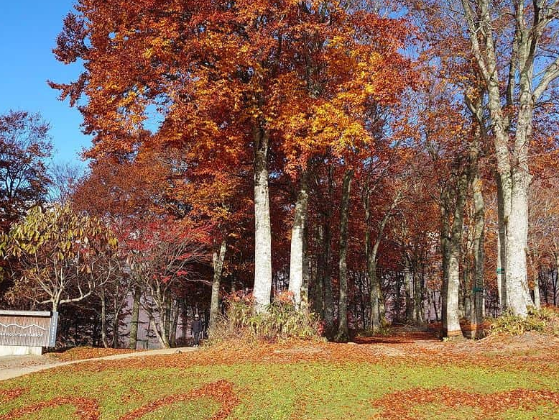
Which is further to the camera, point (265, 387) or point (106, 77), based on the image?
point (106, 77)

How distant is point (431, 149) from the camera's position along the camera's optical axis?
69.2ft

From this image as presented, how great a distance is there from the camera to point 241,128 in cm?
1513

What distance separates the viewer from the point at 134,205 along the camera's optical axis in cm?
2401

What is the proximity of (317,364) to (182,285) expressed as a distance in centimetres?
1802

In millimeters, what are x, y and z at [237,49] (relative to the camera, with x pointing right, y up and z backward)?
(-1048, 3984, -12754)

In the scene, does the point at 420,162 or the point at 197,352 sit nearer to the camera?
the point at 197,352

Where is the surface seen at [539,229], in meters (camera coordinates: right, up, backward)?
(16.54, -1.21, -32.90)

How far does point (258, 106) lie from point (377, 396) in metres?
8.86

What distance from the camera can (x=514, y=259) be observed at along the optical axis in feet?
39.7

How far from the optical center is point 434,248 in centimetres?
3805

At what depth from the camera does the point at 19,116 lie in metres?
25.8

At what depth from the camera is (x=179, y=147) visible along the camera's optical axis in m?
14.7

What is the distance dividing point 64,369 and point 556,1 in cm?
1510

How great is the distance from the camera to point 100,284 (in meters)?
20.3

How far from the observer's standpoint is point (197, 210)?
22623 mm

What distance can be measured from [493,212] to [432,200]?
8782 millimetres

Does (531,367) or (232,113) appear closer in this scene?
(531,367)

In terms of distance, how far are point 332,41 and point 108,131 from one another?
20.6 feet

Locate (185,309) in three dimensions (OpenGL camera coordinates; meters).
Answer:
(-6.72, -7.12, -36.92)

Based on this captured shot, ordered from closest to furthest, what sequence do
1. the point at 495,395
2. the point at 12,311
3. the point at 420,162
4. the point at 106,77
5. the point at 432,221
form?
the point at 495,395 < the point at 106,77 < the point at 12,311 < the point at 420,162 < the point at 432,221

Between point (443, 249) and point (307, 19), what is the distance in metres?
13.7

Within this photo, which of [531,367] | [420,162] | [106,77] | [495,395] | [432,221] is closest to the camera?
[495,395]
